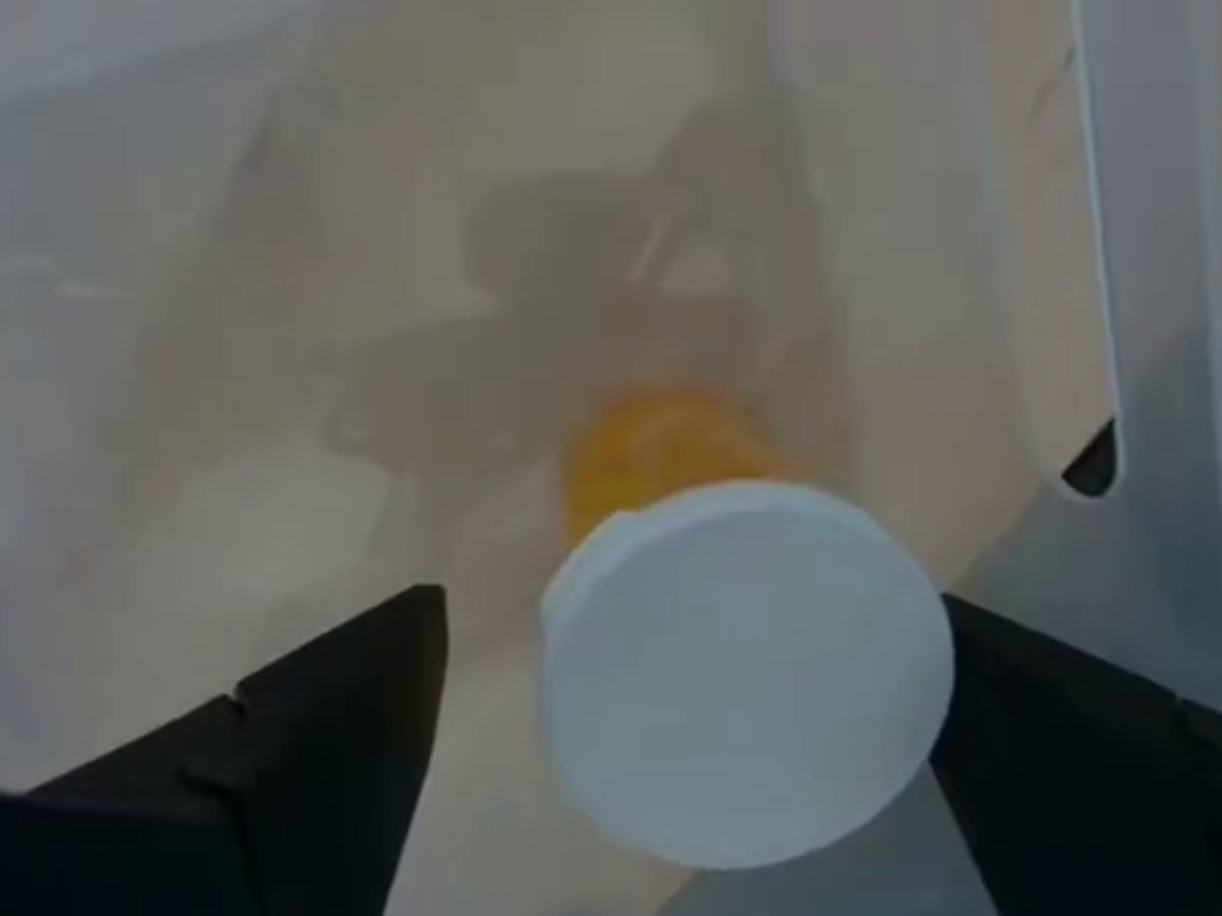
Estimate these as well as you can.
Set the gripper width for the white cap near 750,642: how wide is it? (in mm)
Approximately 44 mm.
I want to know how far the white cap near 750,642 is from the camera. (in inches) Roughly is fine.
Approximately 4 in.
